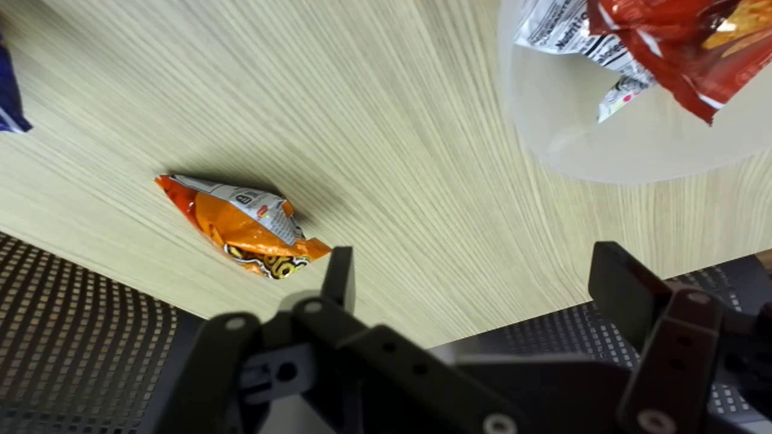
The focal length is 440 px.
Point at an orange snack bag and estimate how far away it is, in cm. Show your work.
Location: (246, 223)
Endpoints: (214, 245), (265, 190)
Size in pixels = sqrt((265 - 214)**2 + (245 - 190)**2) = 75 px
Actual size ~ 5.5 cm
Depth = focal length * actual size / size in pixels = 440 * 5.5 / 75 = 32.3 cm
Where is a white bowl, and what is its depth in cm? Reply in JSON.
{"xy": [627, 153], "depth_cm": 26.3}
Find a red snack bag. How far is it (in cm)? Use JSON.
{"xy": [681, 48], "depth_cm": 17.4}
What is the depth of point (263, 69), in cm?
27.2
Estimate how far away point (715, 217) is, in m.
0.461
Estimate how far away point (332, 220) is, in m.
0.397
